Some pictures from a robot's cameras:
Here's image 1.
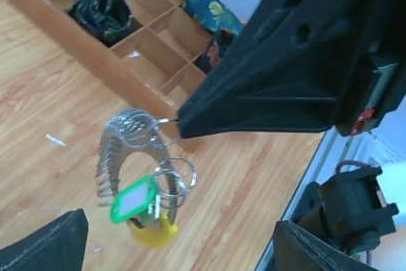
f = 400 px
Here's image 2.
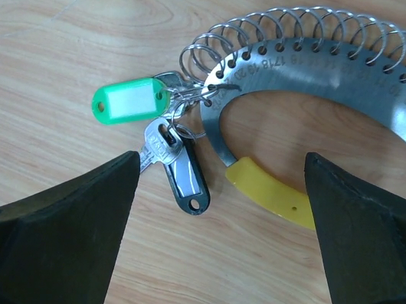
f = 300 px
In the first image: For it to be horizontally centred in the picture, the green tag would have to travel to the right.
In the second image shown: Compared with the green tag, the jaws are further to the right in the image.
